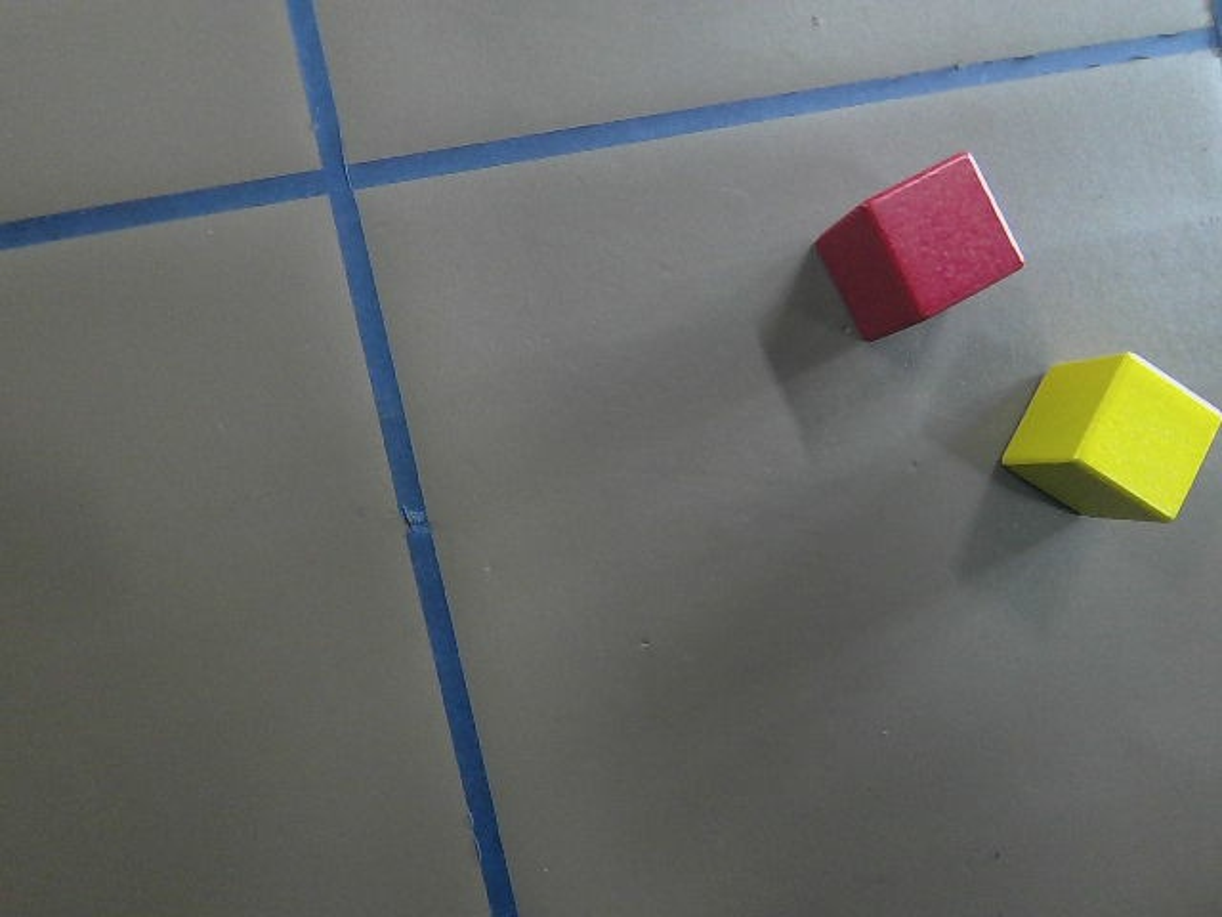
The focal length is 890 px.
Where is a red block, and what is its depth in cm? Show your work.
Position in the image: (927, 243)
Endpoints: (887, 189), (948, 306)
Size in pixels = sqrt((948 - 887)^2 + (306 - 189)^2) = 132 px
True size: about 4.8 cm
Depth = focal length * true size / size in pixels = 890 * 4.8 / 132 = 32.4 cm
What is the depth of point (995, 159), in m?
0.383
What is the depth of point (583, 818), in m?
0.348
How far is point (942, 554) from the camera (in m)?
0.375
